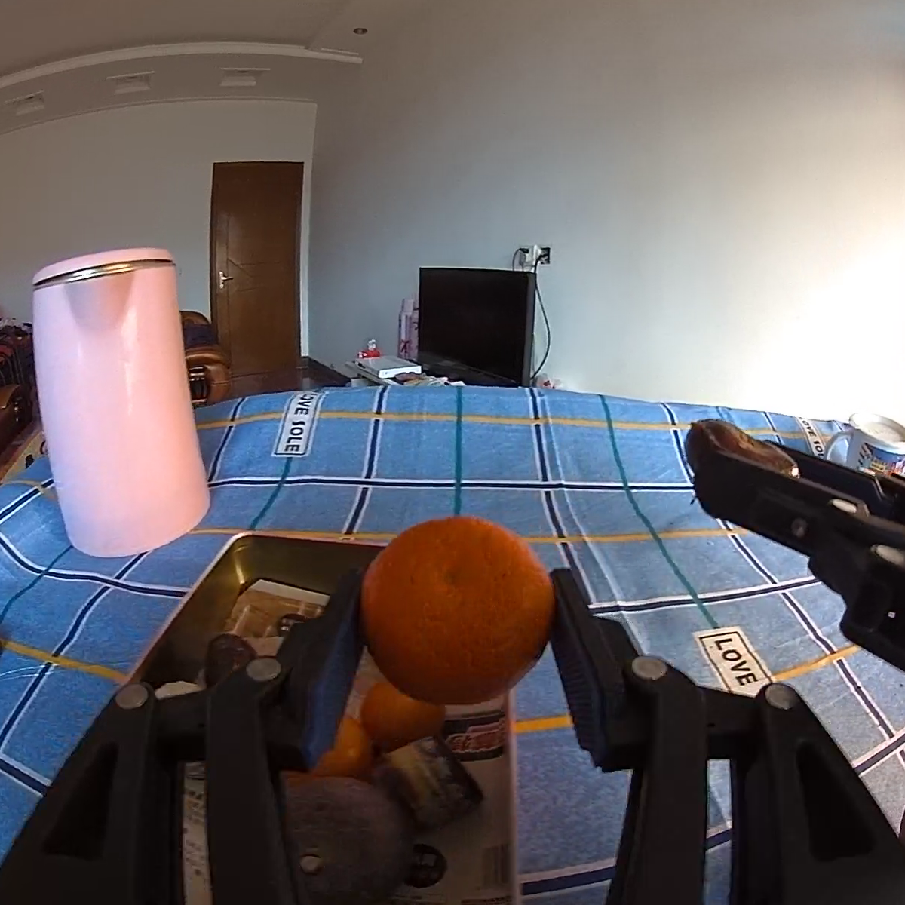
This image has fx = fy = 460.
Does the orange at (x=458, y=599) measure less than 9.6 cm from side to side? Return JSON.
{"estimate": true}
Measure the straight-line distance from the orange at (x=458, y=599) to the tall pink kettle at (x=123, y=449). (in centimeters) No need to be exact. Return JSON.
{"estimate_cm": 28}
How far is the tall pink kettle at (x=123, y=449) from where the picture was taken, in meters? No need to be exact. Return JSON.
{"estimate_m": 0.26}
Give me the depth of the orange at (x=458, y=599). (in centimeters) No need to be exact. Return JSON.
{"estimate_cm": 9}
